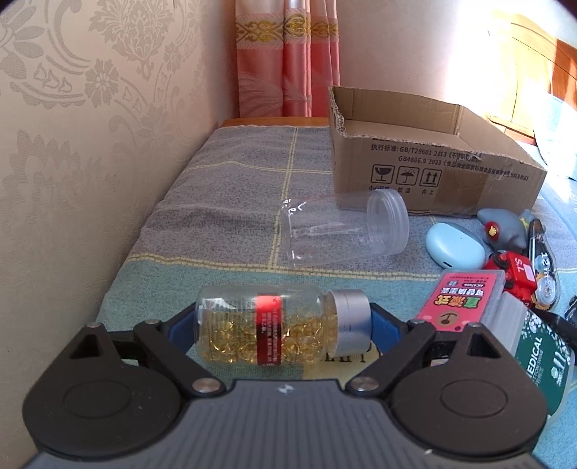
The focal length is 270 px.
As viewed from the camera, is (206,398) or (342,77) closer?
(206,398)

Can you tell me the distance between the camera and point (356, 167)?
0.222 meters

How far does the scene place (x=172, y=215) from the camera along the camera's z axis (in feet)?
0.807

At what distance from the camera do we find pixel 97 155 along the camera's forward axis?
0.610 feet

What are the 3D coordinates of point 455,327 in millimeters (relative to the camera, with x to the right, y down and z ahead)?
(100, 50, 130)

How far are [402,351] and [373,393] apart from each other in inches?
0.91

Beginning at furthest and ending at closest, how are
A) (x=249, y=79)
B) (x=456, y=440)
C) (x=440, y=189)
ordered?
(x=249, y=79)
(x=440, y=189)
(x=456, y=440)

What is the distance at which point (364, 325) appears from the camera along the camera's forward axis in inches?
4.88

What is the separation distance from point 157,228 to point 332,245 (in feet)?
0.547

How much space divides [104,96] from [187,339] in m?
0.222

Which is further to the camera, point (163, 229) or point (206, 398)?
point (163, 229)

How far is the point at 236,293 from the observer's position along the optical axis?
13.1cm

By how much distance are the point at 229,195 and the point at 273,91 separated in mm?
358

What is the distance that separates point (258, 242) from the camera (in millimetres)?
232

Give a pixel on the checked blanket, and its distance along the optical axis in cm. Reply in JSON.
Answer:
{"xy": [224, 202], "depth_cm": 25.9}

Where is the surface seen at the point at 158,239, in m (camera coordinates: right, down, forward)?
(-0.117, -0.003, 0.229)

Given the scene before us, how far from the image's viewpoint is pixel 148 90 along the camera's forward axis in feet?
0.795

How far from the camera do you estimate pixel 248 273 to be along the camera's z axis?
0.208m
